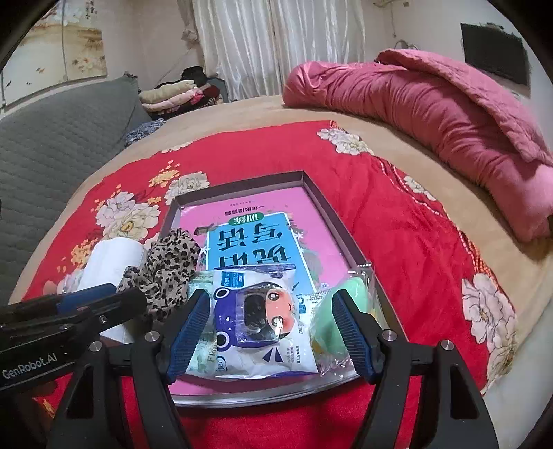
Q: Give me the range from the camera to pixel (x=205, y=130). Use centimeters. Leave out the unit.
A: 78.4
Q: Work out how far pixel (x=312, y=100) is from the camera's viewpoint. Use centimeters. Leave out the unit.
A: 85.1
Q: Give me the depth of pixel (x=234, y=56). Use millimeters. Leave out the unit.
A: 1872
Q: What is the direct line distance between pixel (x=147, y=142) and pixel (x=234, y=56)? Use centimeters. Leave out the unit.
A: 197.1
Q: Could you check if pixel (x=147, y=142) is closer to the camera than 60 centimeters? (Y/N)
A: N
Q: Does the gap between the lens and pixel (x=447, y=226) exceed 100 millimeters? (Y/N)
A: Y
